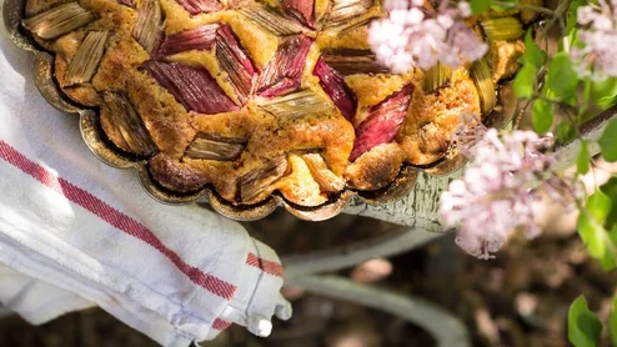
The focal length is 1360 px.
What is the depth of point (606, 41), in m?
0.601
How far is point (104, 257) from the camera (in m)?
0.805
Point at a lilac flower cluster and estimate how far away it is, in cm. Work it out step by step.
Position in the image: (495, 186)
Edges: (471, 254), (516, 130)
Size in pixels = sqrt((516 - 471)^2 + (254 - 130)^2) = 132 px
True size: about 6.0 cm
Distance from the camera = focal length * true size / size in pixels = 1360 * 6.0 / 132 = 61.8 cm
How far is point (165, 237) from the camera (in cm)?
81.3
